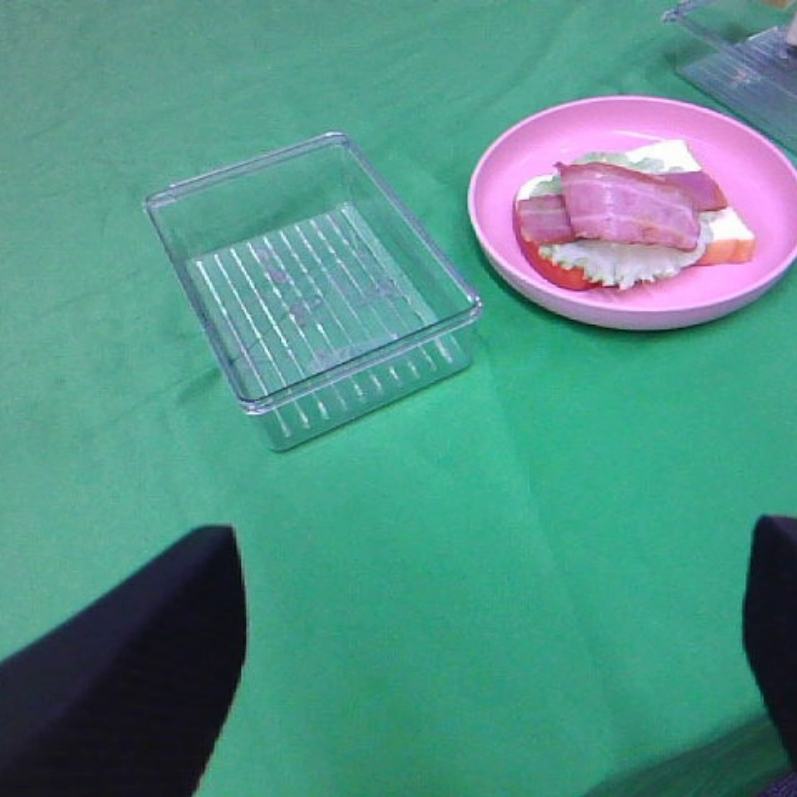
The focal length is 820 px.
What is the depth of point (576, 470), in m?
0.42
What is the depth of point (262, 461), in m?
0.43
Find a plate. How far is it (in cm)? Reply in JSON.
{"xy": [757, 178], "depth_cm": 54.2}
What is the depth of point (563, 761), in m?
0.33
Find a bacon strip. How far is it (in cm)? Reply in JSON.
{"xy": [614, 203], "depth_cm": 46.9}
